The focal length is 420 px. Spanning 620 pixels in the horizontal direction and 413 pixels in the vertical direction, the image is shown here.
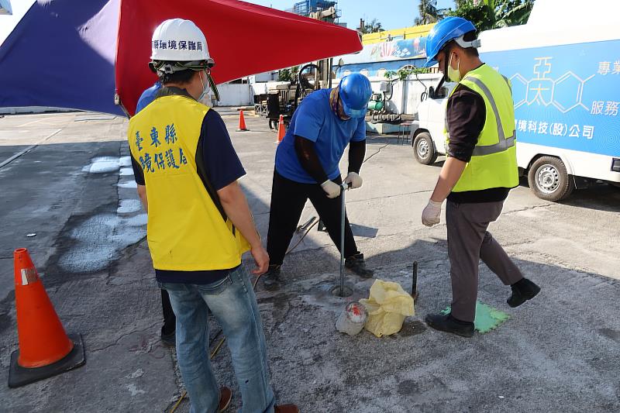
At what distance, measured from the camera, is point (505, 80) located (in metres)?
2.83

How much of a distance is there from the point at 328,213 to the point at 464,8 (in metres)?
19.5

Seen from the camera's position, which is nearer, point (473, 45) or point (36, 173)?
point (473, 45)

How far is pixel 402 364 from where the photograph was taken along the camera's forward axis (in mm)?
2773

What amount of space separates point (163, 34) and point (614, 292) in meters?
3.98

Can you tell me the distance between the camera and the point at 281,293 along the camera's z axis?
12.4 ft

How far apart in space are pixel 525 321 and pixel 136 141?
2998mm

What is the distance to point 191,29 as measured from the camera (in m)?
1.90

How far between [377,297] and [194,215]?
175 cm

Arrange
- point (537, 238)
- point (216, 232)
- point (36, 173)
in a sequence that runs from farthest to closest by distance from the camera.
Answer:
point (36, 173) → point (537, 238) → point (216, 232)

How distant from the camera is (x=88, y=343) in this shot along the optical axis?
3107 millimetres

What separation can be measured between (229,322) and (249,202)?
4.79 m

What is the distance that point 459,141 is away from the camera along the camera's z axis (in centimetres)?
261

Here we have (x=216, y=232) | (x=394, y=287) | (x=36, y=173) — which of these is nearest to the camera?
(x=216, y=232)

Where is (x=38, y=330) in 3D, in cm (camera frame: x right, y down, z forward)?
(-182, 83, 284)

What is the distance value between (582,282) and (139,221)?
5304 millimetres

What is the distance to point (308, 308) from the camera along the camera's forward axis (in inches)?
138

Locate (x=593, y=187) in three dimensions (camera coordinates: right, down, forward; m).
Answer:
(4.82, -0.32, 7.20)

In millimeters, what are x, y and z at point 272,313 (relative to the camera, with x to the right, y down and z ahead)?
(-306, 870, 3439)

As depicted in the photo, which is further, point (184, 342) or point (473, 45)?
point (473, 45)

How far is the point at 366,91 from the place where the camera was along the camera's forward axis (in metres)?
3.20

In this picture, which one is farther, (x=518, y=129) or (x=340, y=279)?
(x=518, y=129)

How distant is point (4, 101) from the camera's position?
2.63 m
